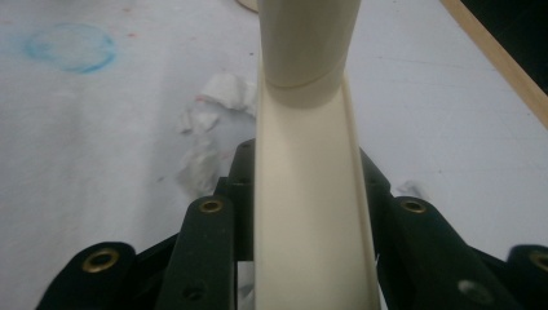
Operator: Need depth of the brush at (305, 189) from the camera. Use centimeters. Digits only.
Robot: 7.9
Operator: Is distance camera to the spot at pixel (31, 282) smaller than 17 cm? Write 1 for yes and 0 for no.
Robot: 1
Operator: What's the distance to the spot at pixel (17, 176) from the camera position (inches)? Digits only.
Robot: 5.0
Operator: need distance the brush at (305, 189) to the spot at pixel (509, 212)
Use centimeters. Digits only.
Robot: 19.2
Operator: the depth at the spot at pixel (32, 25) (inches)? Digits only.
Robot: 7.0
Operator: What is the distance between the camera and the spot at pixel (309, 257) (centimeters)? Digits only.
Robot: 6.8
